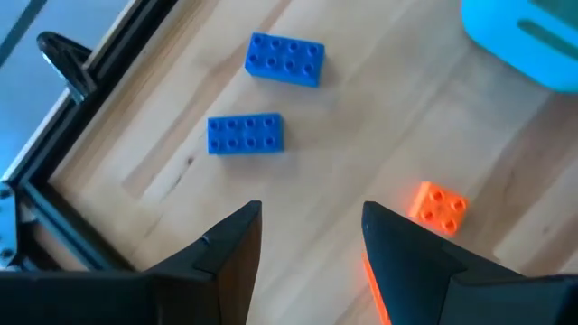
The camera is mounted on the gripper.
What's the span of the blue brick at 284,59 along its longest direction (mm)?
64 mm
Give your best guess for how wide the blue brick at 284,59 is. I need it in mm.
35 mm
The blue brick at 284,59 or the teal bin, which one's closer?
the teal bin
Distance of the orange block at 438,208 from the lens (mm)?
219 mm
